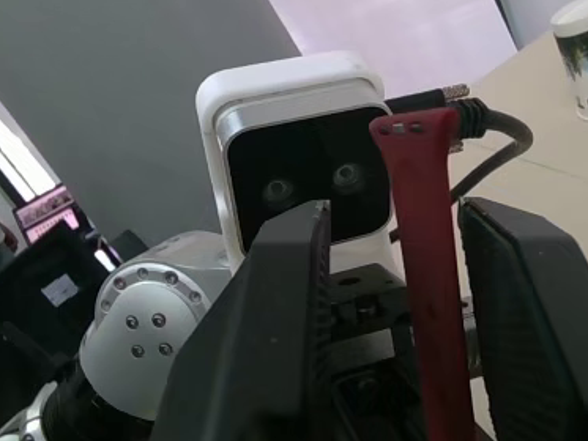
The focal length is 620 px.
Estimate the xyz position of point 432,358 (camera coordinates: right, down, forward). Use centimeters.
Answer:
(2.2, 2.1, 9.7)

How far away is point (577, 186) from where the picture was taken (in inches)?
17.64

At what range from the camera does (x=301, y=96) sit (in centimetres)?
13.9

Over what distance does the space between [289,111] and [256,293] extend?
2.91 inches

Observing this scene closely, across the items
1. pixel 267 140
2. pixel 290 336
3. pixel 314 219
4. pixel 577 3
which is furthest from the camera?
pixel 577 3

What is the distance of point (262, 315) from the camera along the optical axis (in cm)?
6.9

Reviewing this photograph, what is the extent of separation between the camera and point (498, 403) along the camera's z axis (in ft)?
0.276

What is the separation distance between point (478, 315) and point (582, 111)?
1.608 feet

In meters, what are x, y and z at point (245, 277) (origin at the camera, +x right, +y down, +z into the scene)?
(-0.006, 0.007, 0.075)

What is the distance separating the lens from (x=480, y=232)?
8.9cm

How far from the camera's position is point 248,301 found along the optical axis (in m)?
0.071

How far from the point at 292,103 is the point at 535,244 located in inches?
2.98

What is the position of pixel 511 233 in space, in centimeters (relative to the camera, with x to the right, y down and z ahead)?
(2.8, 0.2, 7.9)

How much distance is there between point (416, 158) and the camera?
9.1 centimetres

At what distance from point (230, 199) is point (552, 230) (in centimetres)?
8.4

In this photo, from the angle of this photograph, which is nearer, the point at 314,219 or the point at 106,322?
the point at 314,219

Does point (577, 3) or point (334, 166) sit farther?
point (577, 3)

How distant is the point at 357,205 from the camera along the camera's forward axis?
157mm

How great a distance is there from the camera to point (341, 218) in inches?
6.20

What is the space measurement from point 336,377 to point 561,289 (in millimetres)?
83

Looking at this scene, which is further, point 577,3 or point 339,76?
point 577,3

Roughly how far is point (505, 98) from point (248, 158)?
563mm

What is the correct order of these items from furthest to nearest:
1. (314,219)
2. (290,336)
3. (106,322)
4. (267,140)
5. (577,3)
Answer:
1. (577,3)
2. (106,322)
3. (267,140)
4. (314,219)
5. (290,336)
